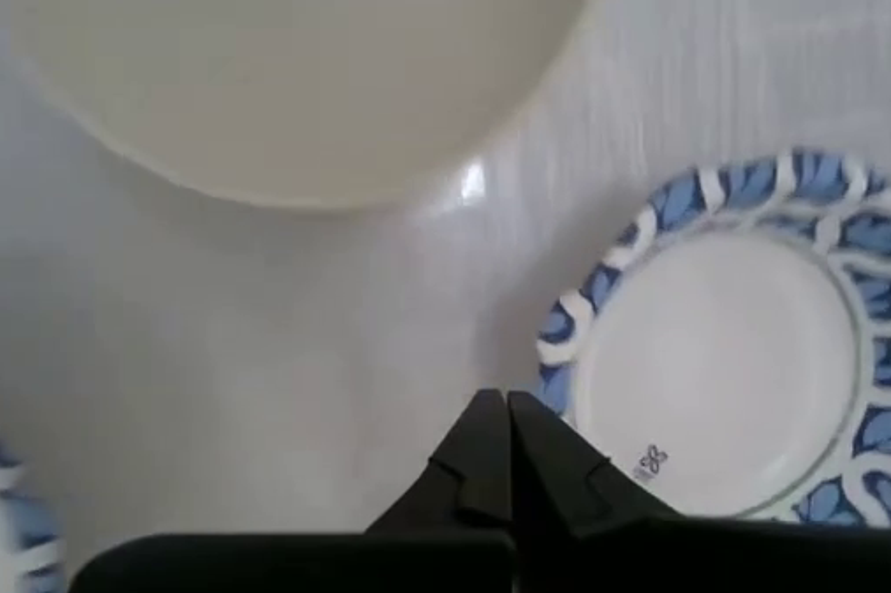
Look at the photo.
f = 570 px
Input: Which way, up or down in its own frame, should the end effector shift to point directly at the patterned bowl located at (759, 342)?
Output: down
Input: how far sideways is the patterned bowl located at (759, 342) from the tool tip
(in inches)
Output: 4.8 inches right
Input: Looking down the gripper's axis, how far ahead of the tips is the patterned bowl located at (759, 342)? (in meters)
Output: ~0.125 meters
